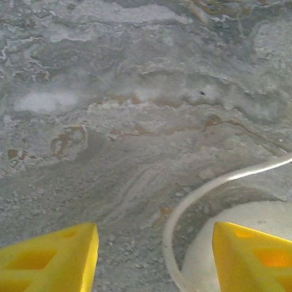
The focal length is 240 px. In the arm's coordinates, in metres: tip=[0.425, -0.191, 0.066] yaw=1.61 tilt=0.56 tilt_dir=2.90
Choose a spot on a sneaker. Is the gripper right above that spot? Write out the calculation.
Sneaker: pixel (283, 216)
Spot straight below the gripper: (141, 213)
Error right in the image ≈ 0.076 m
Error up in the image ≈ 0.000 m
Image right, in the arm's axes = (cos(yaw), sin(yaw)) = (cos(1.61), sin(1.61)) = (-0.039, 0.999)
Image up, in the arm's axes = (-sin(yaw), cos(yaw)) = (-0.999, -0.039)
Move = error right × image right + error up × image up = 0.076 × (-0.039, 0.999) + 0.000 × (-0.999, -0.039) = (-0.003, 0.076) m
Goal = tip + move = (0.425, -0.191) + (-0.003, 0.076) = (0.422, -0.115) m
Distance to move = √((-0.003)² + 0.076²) = 0.076 m
Lined up (within 0.02 m)? 0.076 ≥ 0.02, so no
